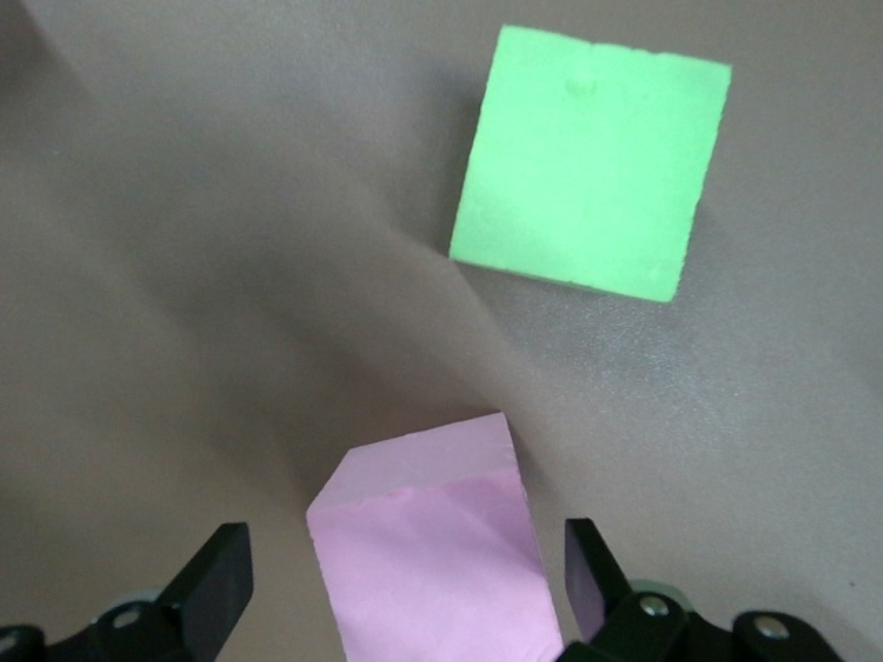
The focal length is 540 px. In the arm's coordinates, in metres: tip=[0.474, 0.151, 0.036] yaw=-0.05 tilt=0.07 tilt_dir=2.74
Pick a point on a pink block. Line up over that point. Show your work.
Pink block: pixel (428, 552)
Spot straight below the gripper: (409, 527)
Gap right in the picture ~ 0.008 m
Gap up in the picture ~ 0.002 m
Picture right, in the arm's axes = (cos(yaw), sin(yaw)) = (cos(-0.05), sin(-0.05)) = (0.999, -0.050)
Picture up, in the arm's axes = (-sin(yaw), cos(yaw)) = (0.050, 0.999)
Move = gap right * picture right + gap up * picture up = 0.008 * (0.999, -0.050) + 0.002 * (0.050, 0.999) = (0.008, 0.002) m
Goal = tip + move = (0.474, 0.151) + (0.008, 0.002) = (0.482, 0.153) m
Length of the move = sqrt(0.008**2 + 0.002**2) = 0.008 m
Lined up before the move (within 0.02 m)? 0.008 < 0.02, so yes
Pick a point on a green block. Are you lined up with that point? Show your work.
Green block: pixel (593, 159)
Spot straight below the gripper: (409, 527)
Gap right in the picture ~ 0.051 m
Gap up in the picture ~ 0.106 m
Picture right, in the arm's axes = (cos(yaw), sin(yaw)) = (cos(-0.05), sin(-0.05)) = (0.999, -0.050)
Picture up, in the arm's axes = (-sin(yaw), cos(yaw)) = (0.050, 0.999)
Move = gap right * picture right + gap up * picture up = 0.051 * (0.999, -0.050) + 0.106 * (0.050, 0.999) = (0.056, 0.103) m
Goal = tip + move = (0.474, 0.151) + (0.056, 0.103) = (0.530, 0.254) m
Length of the move = sqrt(0.056**2 + 0.103**2) = 0.117 m
Lined up (within 0.02 m)? 0.117 >= 0.02, so no
